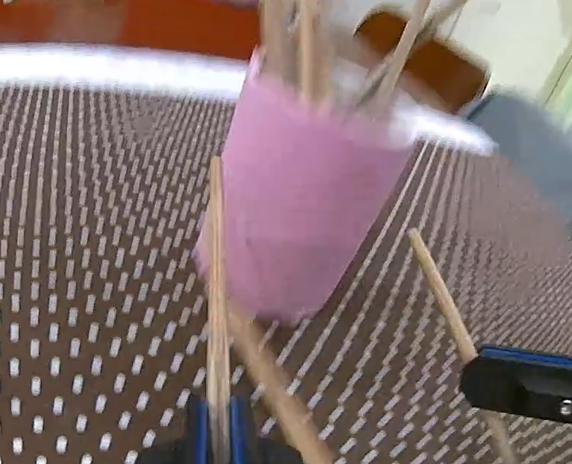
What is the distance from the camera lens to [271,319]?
22.4 centimetres

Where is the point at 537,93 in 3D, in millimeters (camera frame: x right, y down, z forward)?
(1197, -679, 1873)

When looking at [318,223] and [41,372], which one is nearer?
[41,372]

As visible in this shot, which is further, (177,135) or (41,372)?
(177,135)

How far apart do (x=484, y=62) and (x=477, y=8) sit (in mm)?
264

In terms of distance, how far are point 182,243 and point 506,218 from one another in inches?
14.25

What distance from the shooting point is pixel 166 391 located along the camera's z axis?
6.84 inches

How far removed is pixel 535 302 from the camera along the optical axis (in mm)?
349

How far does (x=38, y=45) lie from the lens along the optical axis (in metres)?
0.398

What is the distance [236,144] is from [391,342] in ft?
0.444

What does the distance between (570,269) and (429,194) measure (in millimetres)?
198

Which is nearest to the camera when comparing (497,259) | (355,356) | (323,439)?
(323,439)

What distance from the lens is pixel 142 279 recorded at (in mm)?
215

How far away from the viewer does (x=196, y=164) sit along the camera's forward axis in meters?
0.307

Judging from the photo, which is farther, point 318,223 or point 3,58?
point 3,58

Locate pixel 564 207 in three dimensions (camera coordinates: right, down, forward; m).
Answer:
(0.418, -0.050, 0.599)

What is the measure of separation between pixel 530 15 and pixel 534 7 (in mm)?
42

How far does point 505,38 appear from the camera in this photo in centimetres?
157.1

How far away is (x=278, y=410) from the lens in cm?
18.7

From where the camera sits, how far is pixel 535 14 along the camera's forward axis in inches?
60.62

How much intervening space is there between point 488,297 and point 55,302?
291 millimetres

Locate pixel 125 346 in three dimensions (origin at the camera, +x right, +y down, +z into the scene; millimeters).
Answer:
(-68, 48, 182)

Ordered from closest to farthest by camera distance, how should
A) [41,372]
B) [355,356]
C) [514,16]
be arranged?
1. [41,372]
2. [355,356]
3. [514,16]
